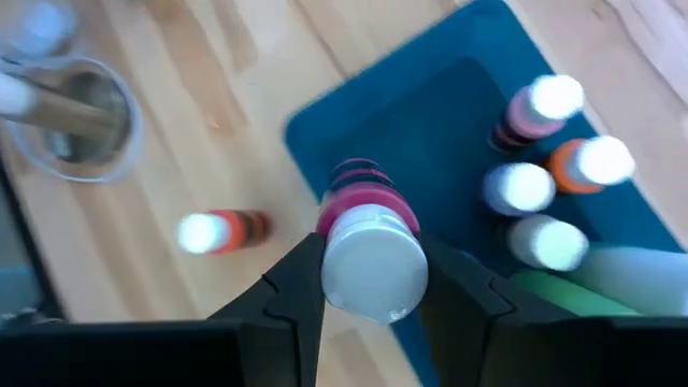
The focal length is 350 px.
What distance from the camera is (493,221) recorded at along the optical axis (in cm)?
29.5

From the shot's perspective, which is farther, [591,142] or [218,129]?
[218,129]

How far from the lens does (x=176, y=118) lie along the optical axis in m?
0.36

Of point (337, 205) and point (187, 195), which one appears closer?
point (337, 205)

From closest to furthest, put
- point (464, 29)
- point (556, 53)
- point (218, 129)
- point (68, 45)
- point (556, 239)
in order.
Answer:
1. point (556, 239)
2. point (464, 29)
3. point (556, 53)
4. point (218, 129)
5. point (68, 45)

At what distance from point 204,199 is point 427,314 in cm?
30.0

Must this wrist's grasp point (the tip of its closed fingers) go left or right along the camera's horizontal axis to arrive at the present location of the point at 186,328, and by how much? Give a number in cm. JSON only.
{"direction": "left", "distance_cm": 2.6}

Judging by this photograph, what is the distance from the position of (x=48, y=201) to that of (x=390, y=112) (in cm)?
38.3

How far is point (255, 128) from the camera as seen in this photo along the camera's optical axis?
13.41 inches

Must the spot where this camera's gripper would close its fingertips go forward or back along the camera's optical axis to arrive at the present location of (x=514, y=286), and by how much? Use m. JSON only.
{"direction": "back", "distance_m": 0.038}

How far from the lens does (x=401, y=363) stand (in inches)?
11.87

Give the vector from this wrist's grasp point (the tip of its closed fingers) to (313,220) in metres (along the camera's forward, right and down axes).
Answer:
(0.215, -0.037, 0.009)

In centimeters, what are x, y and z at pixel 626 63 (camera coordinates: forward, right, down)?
(28.3, 23.3, -10.4)

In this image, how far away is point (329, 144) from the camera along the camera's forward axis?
12.75 inches

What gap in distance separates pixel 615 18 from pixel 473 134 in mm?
148

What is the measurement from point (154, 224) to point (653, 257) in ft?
1.31

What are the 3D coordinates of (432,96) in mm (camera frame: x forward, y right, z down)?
(309, 80, -84)

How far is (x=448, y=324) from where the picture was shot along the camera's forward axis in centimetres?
8.0

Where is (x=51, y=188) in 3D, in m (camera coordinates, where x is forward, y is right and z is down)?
(0.383, -0.322, -0.003)

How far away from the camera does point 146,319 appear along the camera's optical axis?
0.35 meters

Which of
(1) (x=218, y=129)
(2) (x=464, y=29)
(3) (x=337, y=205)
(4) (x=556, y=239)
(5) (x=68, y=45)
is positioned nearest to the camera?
(3) (x=337, y=205)

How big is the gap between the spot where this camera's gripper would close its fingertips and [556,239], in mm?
141

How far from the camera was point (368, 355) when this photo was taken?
307 mm

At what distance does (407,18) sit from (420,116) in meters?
0.09

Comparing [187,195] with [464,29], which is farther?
[187,195]

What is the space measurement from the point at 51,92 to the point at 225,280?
232 millimetres

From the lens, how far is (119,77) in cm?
37.3
